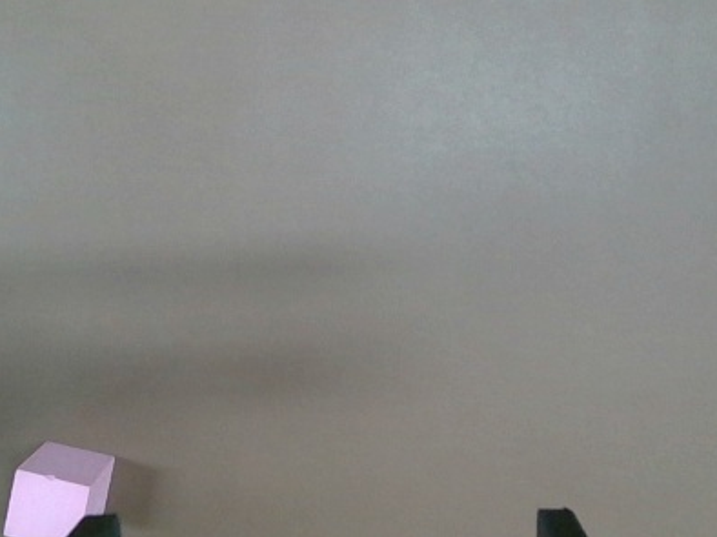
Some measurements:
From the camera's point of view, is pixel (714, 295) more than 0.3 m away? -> Yes
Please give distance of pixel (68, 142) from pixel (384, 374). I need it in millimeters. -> 330
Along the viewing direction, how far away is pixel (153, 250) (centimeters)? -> 60.4
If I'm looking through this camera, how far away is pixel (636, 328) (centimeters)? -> 60.0
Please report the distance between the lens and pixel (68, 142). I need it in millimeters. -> 591
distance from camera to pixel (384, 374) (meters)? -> 0.615
